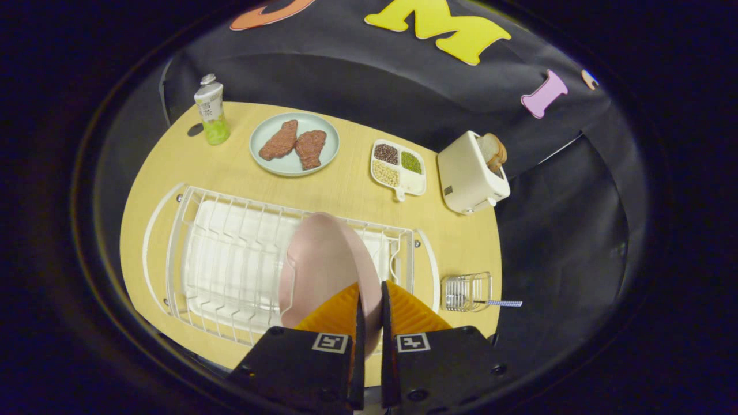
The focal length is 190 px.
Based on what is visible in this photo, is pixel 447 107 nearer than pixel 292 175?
No

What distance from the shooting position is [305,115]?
1.392 ft

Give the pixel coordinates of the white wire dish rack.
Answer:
(230,264)

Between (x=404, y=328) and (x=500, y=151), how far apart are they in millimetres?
479

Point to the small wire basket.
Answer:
[466, 293]

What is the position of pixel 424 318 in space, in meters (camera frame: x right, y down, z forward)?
(0.028, 0.069, 0.086)

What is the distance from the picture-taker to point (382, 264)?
367 mm

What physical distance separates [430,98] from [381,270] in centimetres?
59.4

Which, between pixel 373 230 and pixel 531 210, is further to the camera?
pixel 531 210

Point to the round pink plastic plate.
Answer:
[322, 264]

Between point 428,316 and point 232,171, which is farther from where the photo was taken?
point 232,171

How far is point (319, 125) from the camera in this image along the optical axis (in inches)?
17.41

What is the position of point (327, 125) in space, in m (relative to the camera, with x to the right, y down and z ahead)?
(-0.128, -0.271, 0.443)

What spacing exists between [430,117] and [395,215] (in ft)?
1.41

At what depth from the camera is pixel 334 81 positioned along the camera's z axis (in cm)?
41.3

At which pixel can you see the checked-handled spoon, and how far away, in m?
(500, 304), 0.283 m

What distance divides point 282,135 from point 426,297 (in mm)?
573

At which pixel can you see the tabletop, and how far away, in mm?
[346,190], 419 mm

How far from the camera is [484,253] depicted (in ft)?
1.75

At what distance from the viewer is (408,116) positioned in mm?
553

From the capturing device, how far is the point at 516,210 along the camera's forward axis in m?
0.77

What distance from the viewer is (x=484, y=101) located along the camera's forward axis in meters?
0.44
